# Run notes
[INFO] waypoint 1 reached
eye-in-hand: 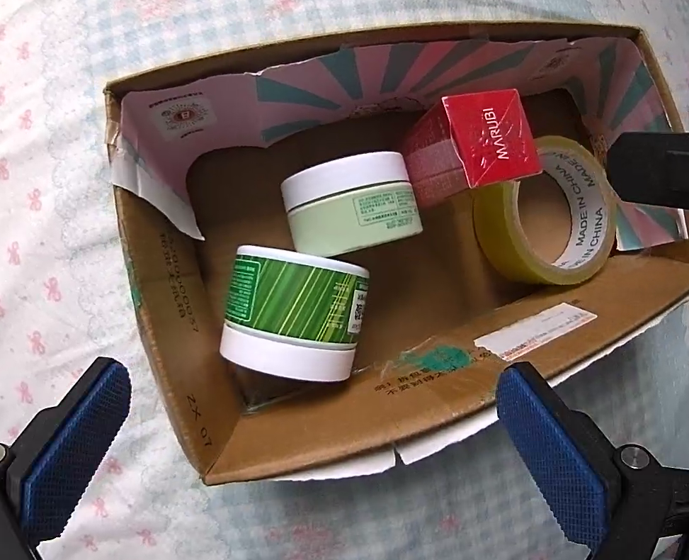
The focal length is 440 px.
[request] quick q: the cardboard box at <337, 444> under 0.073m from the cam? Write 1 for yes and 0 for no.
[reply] 0
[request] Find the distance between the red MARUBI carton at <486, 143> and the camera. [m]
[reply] 0.171m
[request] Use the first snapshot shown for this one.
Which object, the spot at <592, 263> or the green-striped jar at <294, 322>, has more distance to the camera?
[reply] the spot at <592, 263>
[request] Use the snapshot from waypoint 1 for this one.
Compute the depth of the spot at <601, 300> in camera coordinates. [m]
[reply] 0.221m
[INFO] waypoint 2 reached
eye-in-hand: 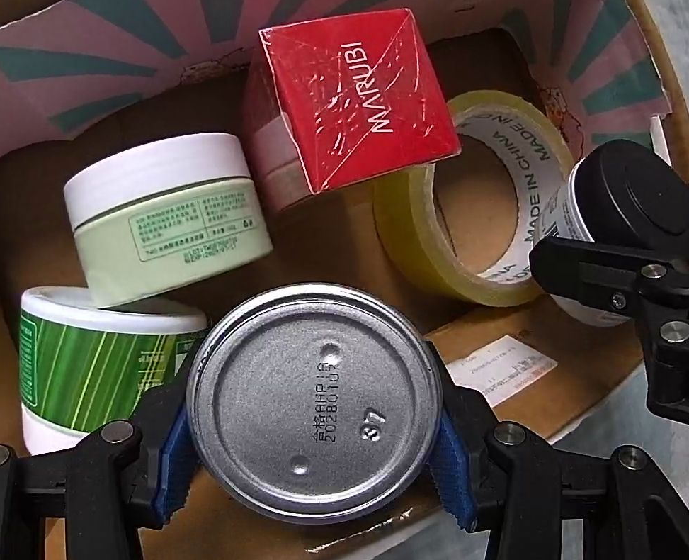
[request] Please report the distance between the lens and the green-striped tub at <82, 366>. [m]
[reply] 0.105m
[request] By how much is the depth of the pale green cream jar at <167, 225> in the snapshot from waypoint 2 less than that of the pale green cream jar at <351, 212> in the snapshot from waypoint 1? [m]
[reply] 0.083m
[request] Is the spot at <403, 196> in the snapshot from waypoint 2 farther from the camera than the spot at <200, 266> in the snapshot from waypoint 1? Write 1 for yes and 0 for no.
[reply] 0
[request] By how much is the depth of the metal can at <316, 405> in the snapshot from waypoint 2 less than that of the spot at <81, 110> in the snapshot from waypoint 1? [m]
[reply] 0.151m
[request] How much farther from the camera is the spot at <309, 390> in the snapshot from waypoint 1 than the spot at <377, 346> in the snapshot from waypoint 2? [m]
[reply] 0.153m
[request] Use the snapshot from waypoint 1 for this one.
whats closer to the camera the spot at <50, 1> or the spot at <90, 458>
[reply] the spot at <90, 458>
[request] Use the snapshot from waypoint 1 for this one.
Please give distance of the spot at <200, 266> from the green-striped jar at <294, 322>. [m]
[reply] 0.084m
